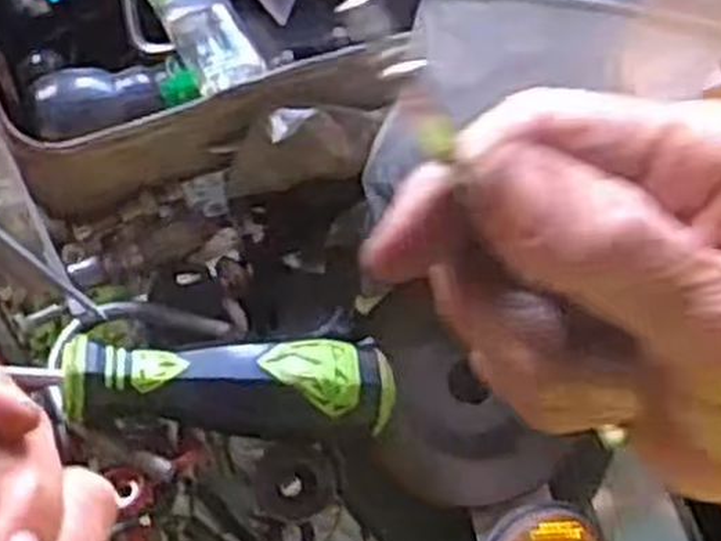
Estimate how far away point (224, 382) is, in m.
0.34
